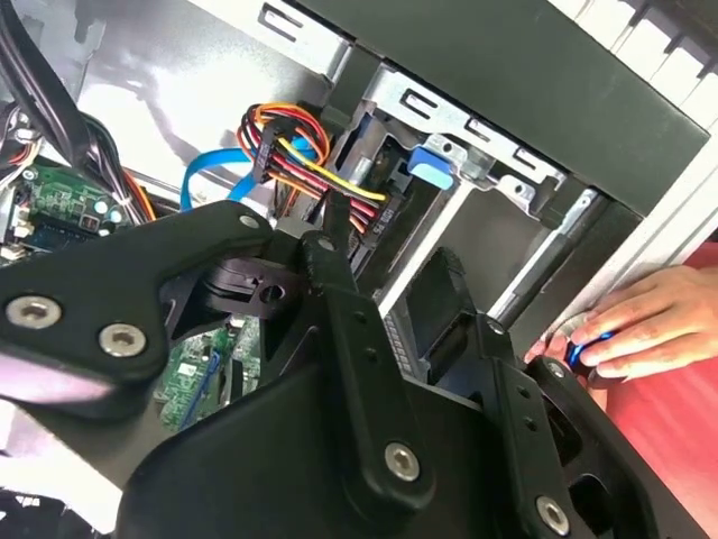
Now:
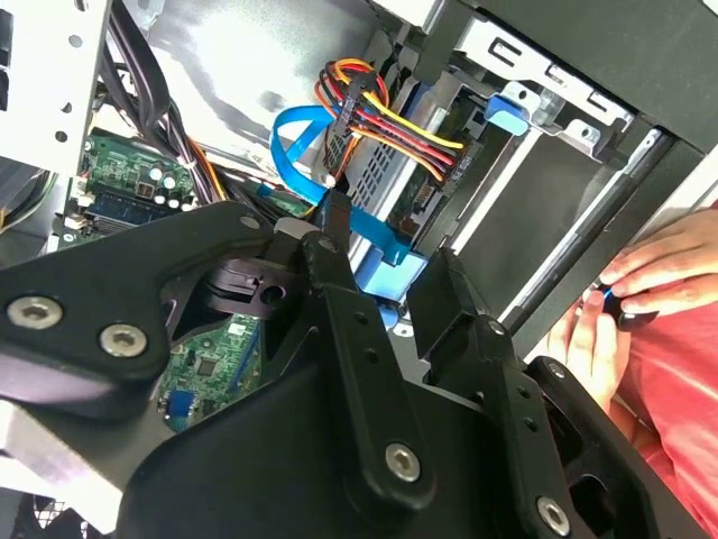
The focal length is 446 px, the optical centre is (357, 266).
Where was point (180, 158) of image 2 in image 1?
[114, 194]
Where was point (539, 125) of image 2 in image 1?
[471, 178]
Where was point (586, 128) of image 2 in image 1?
[518, 184]
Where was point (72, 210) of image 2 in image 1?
[9, 240]
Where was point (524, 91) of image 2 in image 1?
[448, 144]
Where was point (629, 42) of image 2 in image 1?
[551, 100]
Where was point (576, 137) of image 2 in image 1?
[509, 193]
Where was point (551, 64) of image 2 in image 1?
[470, 118]
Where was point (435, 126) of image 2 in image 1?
[360, 175]
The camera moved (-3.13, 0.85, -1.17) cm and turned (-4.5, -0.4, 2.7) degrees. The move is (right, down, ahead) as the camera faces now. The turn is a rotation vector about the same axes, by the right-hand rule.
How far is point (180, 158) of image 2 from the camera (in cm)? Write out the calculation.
In image 1: (114, 194)
Lens distortion: small
With the camera's turn undone = (114, 194) rotated by (4.5, 0.4, -2.7) degrees = (110, 170)
Parallax in x = 110 - 180 = -70 px
Pixels from centre = 110 - 357 = -247 px
Depth = (focal length × move right - pixels from centre × move ahead) / parallax = (446 × (-3.13) - (-247) × (-1.17)) / (-70) = (-1395.98 - 288.99) / (-70) = -1684.97 / (-70) = 24.1 cm
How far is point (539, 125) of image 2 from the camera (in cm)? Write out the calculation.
In image 1: (471, 178)
Lens distortion: small
With the camera's turn undone = (471, 178) rotated by (4.5, 0.4, -2.7) degrees = (471, 135)
Parallax in x = 471 - 539 = -68 px
Pixels from centre = 471 - 357 = 114 px
Depth = (focal length × move right - pixels from centre × move ahead) / parallax = (446 × (-3.13) - 114 × (-1.17)) / (-68) = (-1395.98 - (-133.38)) / (-68) = -1262.6 / (-68) = 18.6 cm
